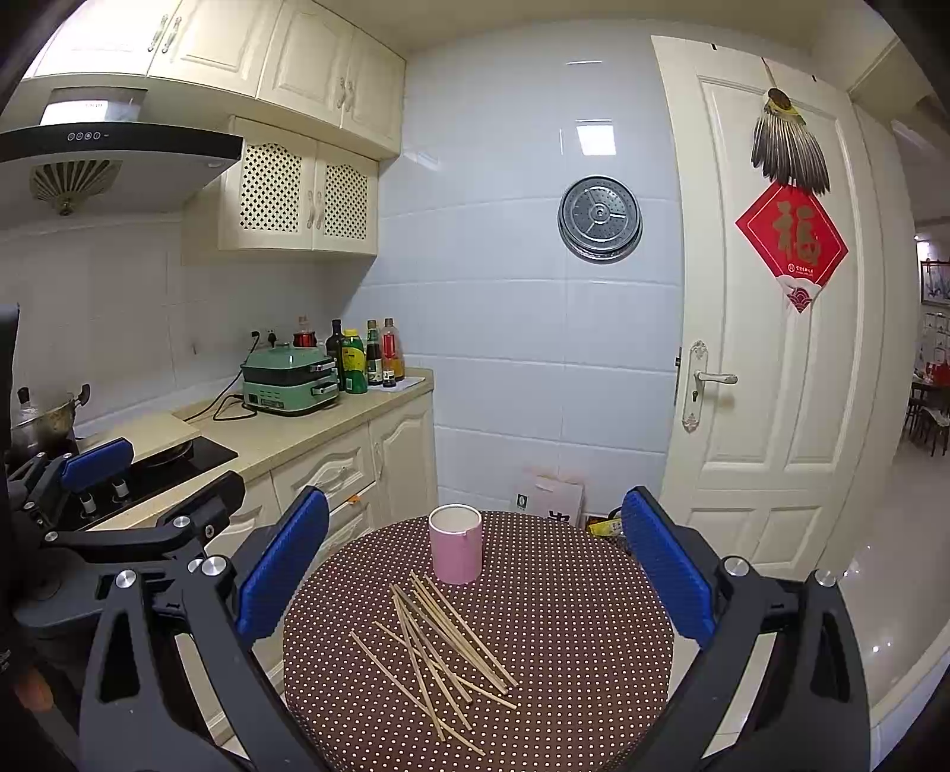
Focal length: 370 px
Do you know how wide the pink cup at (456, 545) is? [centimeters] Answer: about 7.8 centimeters
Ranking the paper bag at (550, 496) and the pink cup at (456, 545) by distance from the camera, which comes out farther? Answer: the paper bag
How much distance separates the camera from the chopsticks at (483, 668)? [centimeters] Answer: about 35.1 centimeters
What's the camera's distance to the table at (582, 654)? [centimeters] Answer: about 36.7 centimeters
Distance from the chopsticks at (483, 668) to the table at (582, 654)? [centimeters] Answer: about 13.0 centimeters
